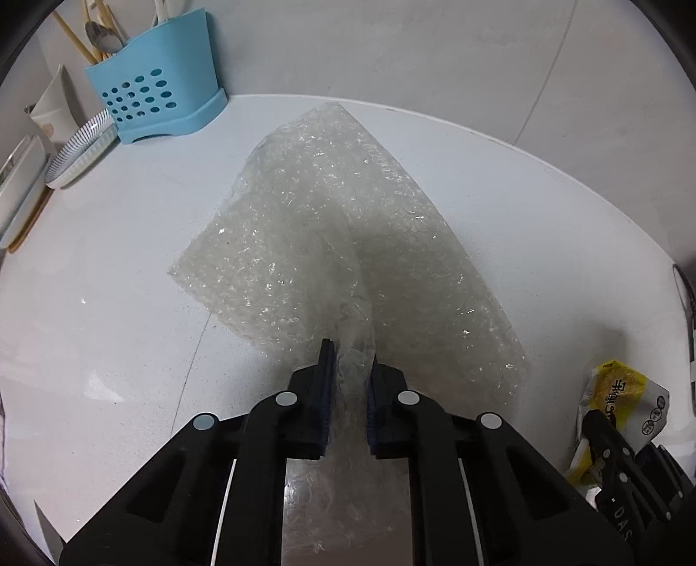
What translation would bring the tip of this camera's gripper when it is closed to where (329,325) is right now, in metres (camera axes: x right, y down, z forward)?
(-0.007, -0.016, 0.000)

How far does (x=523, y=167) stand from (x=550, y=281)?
0.410 ft

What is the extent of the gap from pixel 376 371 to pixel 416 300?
0.191 ft

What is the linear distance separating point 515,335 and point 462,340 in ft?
0.13

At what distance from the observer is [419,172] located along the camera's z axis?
0.18 metres

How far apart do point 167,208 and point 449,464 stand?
228 mm

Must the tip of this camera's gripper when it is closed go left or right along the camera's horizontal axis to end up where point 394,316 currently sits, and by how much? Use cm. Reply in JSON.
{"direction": "right", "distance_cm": 2.6}

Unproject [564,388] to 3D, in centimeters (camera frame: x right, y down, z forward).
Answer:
(14.2, 6.6, 12.1)

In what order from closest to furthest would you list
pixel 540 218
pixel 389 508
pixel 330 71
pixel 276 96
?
1. pixel 389 508
2. pixel 540 218
3. pixel 330 71
4. pixel 276 96

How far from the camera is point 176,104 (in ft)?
0.59

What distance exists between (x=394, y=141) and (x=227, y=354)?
0.661ft

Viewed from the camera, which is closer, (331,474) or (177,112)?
(331,474)

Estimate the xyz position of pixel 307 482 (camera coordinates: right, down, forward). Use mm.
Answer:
(-18, 95, 104)

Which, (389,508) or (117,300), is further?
(117,300)

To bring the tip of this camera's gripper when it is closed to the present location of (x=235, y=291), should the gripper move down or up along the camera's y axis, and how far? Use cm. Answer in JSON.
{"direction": "up", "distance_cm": 3.2}

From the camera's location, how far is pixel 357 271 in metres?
0.14

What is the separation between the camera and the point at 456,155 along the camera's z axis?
0.644ft

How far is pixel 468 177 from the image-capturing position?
0.19m

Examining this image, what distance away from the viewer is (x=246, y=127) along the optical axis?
0.684 ft

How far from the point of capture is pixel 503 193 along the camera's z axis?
0.18 meters

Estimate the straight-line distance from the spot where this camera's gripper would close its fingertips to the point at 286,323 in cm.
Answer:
3.4

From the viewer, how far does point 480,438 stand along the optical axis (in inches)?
2.41

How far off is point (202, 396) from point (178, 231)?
114 mm

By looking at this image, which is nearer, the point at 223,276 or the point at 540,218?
the point at 223,276

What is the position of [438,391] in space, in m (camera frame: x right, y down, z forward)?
(0.047, 0.053, 0.123)

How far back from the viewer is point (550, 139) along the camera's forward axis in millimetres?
181

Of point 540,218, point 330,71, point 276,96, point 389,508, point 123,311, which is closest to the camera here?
point 389,508
